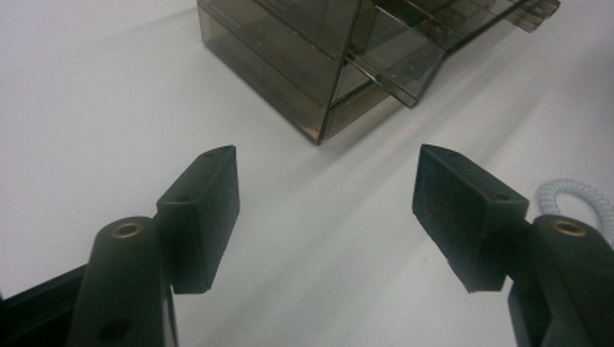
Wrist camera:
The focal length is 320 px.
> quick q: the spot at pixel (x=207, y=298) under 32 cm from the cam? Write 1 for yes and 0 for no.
1
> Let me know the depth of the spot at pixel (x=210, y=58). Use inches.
about 10 in
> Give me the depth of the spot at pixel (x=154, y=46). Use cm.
about 25 cm
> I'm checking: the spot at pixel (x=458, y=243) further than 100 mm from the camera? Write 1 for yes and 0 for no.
0
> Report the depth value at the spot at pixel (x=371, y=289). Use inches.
about 7 in
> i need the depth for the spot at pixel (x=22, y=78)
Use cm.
about 21 cm
